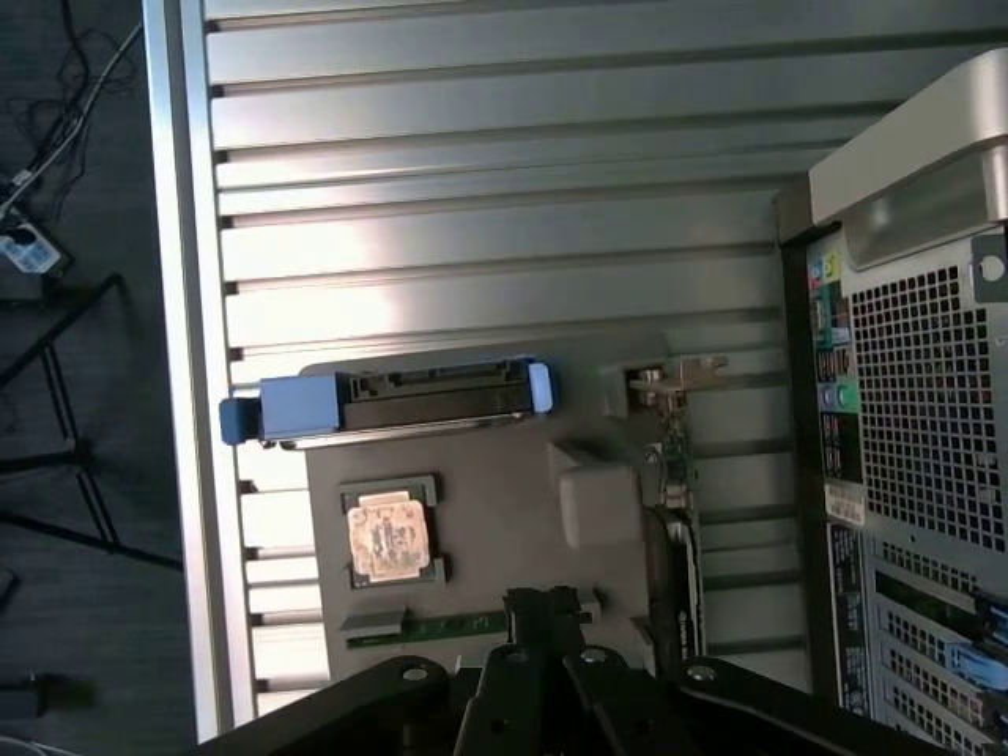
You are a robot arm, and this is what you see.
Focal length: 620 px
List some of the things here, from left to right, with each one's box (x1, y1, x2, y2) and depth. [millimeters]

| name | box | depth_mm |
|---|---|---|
| black metal stand | [0, 274, 181, 570] | 1163 |
| white power strip | [0, 219, 69, 276] | 1162 |
| black and blue bracket | [219, 359, 554, 446] | 210 |
| computer processor | [339, 476, 444, 589] | 347 |
| green RAM module | [346, 611, 507, 649] | 348 |

